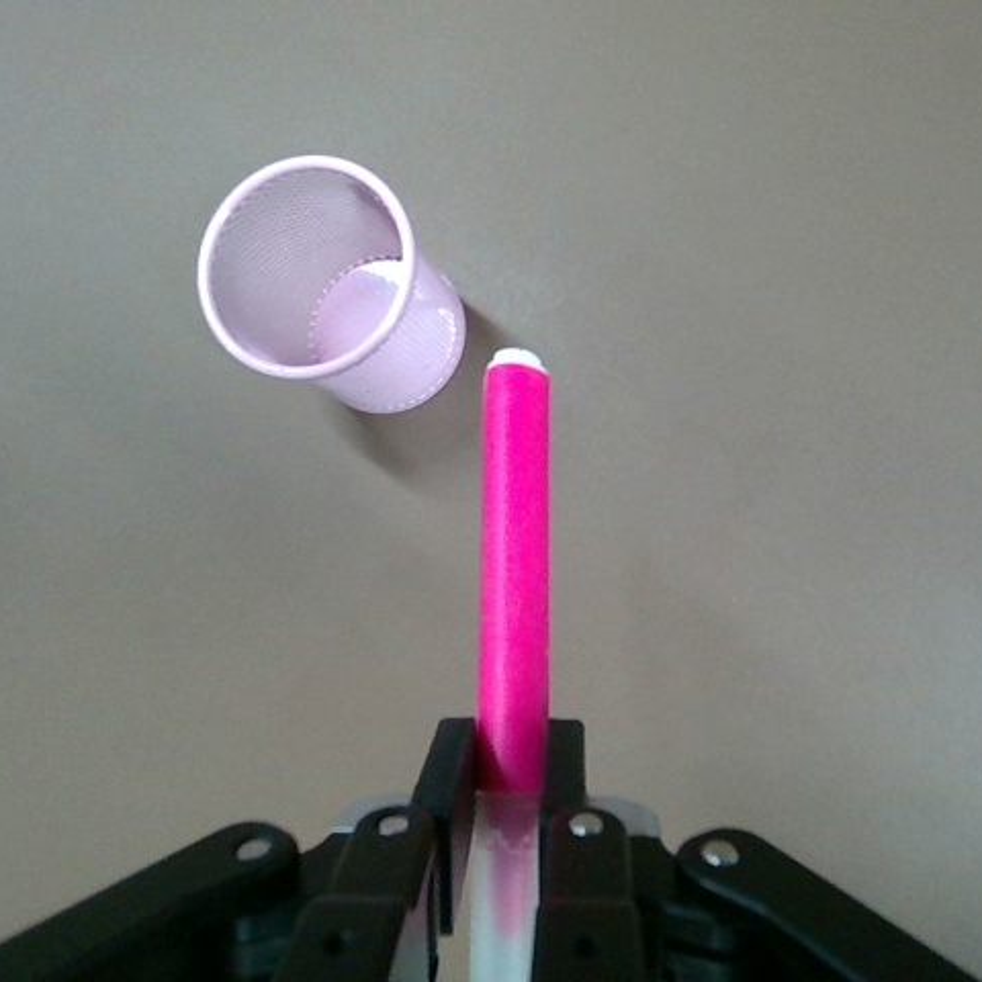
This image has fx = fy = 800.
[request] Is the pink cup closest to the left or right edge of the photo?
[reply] left
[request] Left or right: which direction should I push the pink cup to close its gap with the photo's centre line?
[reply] right
